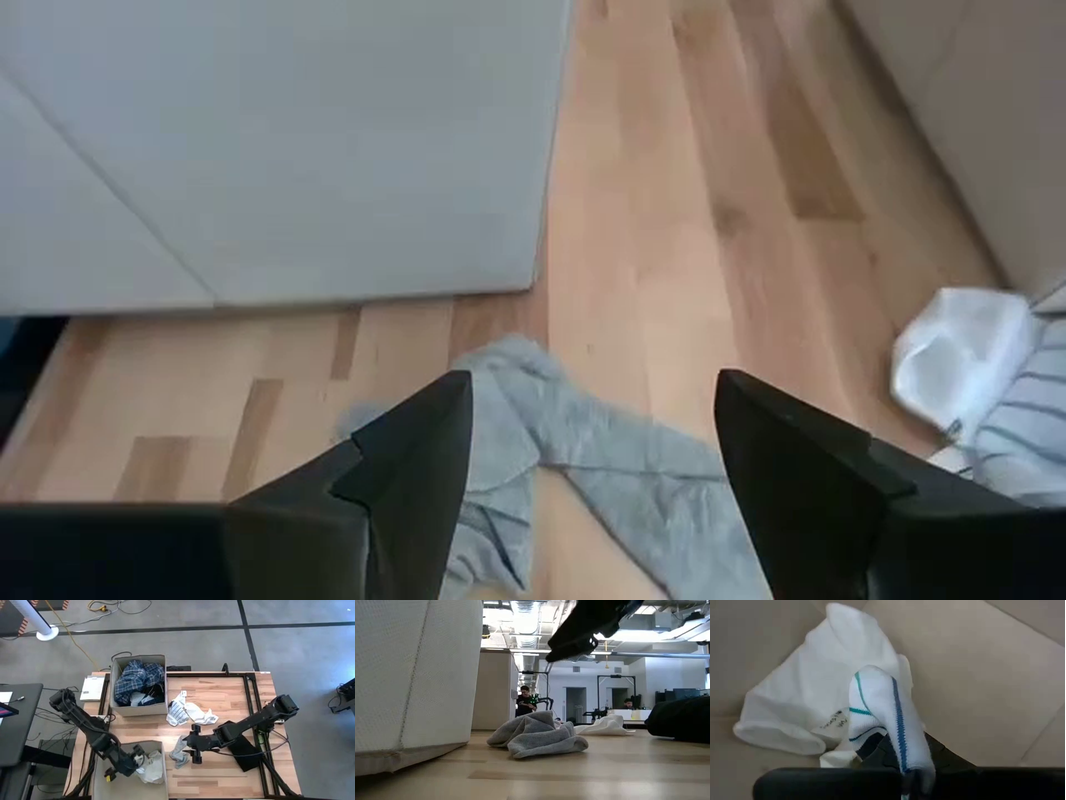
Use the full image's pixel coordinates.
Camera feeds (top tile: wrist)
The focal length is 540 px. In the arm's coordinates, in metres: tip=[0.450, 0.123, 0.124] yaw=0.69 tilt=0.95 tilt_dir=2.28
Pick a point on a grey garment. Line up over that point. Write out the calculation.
Grey garment: pixel (616, 485)
Where the gripper would land: (572, 523)
Error right in the image ≈ 0.018 m
Error up in the image ≈ 0.015 m
Image right, in the arm's axes = (cos(yaw), sin(yaw)) = (cos(0.69), sin(0.69)) = (0.771, 0.637)
Image up, in the arm's axes = (-sin(yaw), cos(yaw)) = (-0.637, 0.771)
Move = error right × image right + error up × image up = 0.018 × (0.771, 0.637) + 0.015 × (-0.637, 0.771) = (0.004, 0.023) m
New position = tip + move = (0.450, 0.123) + (0.004, 0.023) = (0.454, 0.146) m
Length of the move = √(0.004² + 0.023²) = 0.023 m
Lined up before moving (within 0.02 m)? 0.023 ≥ 0.02, so no
